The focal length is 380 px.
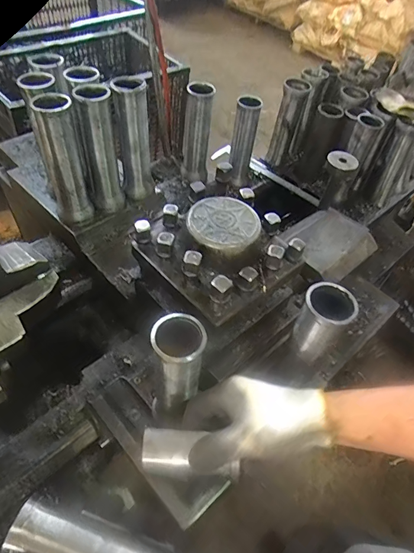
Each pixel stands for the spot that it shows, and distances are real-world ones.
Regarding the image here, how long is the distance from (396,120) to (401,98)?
7.3 centimetres

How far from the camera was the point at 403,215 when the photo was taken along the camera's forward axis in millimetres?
1728

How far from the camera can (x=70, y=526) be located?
0.321 meters

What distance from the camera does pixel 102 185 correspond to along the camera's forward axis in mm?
619

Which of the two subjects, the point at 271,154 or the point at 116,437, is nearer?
the point at 116,437

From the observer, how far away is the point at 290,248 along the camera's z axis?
0.447 metres

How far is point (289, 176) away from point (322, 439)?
0.660 metres

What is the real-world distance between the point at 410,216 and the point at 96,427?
1679 millimetres

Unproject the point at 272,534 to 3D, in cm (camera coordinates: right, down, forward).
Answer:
(19.5, 76.4, 113.2)

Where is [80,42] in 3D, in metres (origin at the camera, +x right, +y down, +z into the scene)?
(-0.612, -1.134, 1.855)

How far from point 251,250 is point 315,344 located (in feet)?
0.395

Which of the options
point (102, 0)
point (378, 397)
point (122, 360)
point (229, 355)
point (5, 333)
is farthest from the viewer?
point (102, 0)

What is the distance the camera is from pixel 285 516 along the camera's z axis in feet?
3.776

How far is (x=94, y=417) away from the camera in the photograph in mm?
494

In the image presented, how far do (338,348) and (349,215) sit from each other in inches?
14.01

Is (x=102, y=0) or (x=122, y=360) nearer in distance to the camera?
(x=122, y=360)

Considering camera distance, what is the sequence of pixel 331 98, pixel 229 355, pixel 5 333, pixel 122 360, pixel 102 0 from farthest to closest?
pixel 102 0
pixel 331 98
pixel 122 360
pixel 229 355
pixel 5 333

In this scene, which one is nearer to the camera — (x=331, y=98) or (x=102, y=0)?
(x=331, y=98)

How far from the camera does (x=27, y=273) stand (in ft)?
1.400

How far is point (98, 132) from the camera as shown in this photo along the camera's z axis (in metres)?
0.549

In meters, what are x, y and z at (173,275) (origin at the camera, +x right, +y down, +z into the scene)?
(-0.037, -0.001, 0.426)

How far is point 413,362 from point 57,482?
1.394 m

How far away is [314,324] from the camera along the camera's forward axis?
14.94 inches
